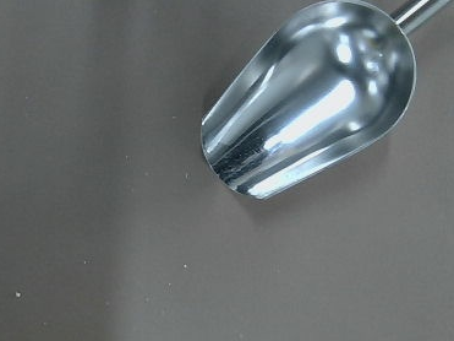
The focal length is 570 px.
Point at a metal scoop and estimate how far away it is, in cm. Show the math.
Position in the image: (331, 81)
Edges: (318, 3), (410, 96)
Size in pixels = √((410 − 318)² + (96 − 3)²) = 131 px
True size ≈ 8.4 cm
Depth = focal length × true size / size in pixels = 570 × 8.4 / 131 = 36.5 cm
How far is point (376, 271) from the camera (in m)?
0.393
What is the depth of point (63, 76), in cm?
40.1
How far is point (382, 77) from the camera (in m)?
0.370
